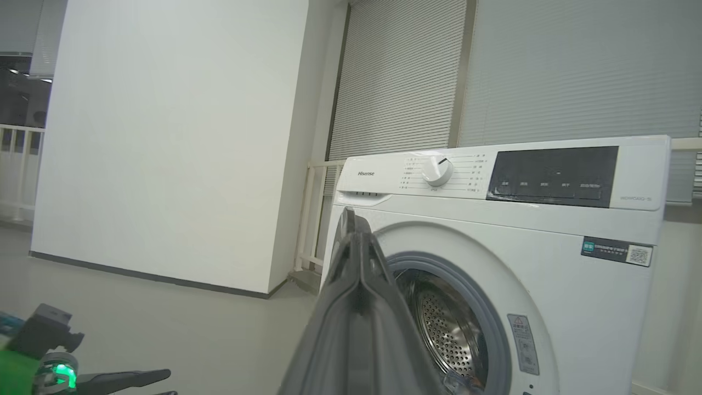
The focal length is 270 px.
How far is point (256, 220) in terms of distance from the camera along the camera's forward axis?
1550mm

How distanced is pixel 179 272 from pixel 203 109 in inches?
37.44

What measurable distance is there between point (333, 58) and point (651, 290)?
6.384ft

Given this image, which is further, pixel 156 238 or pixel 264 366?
pixel 156 238

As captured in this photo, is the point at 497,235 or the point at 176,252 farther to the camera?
the point at 176,252

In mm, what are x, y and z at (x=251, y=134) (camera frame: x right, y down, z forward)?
(-546, -350, 1490)

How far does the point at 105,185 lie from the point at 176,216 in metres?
0.447

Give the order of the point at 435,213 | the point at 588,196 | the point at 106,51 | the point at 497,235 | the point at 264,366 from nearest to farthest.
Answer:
1. the point at 588,196
2. the point at 497,235
3. the point at 435,213
4. the point at 264,366
5. the point at 106,51

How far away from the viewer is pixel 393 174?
0.485m

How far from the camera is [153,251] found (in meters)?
1.545

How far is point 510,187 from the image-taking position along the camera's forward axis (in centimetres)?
36.7

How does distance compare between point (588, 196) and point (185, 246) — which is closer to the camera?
point (588, 196)

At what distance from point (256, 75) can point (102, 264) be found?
4.637 ft

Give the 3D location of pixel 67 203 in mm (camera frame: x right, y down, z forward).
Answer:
(-1619, 36, 1484)

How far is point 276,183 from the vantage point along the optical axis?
153.1 centimetres

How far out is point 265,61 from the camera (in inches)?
57.79

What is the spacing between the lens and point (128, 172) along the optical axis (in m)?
1.510

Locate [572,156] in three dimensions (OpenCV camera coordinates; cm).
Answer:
(27.3, -5.0, 32.3)

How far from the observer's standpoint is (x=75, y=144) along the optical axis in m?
1.481

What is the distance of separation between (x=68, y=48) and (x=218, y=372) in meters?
1.942

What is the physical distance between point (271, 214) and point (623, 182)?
1.469 meters

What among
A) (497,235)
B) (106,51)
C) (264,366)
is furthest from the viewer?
(106,51)

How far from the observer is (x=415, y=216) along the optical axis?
44.3 centimetres
